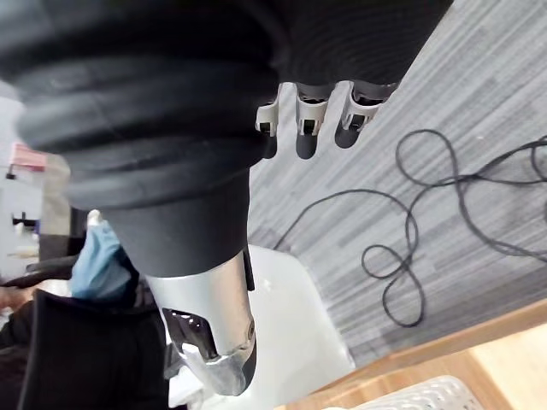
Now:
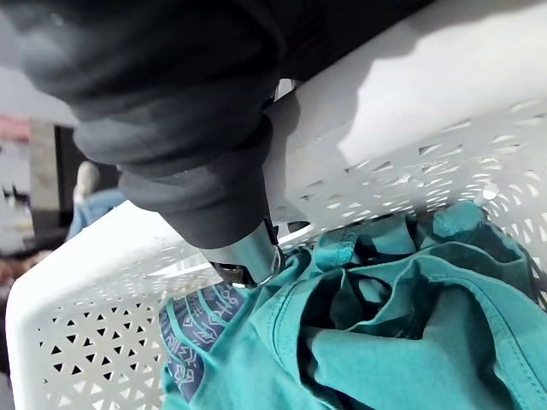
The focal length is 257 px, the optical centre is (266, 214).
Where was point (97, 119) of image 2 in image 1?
moved
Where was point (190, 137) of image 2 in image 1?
on the gripper
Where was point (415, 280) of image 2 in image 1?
out of view
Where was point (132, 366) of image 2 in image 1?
out of view
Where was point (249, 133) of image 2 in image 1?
on the gripper
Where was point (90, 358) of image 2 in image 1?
out of view
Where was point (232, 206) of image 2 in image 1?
on the gripper
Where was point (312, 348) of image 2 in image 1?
out of view
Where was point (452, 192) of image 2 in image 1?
out of view
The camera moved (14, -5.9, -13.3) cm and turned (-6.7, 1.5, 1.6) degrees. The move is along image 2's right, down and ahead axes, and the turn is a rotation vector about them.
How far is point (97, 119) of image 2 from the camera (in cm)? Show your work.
Match in image 1: it moved, so can't triangulate
Estimated depth ≈ 4.7 cm
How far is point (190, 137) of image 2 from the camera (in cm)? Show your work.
Match in image 1: it moves with the camera, so can't triangulate
Estimated depth ≈ 4.7 cm
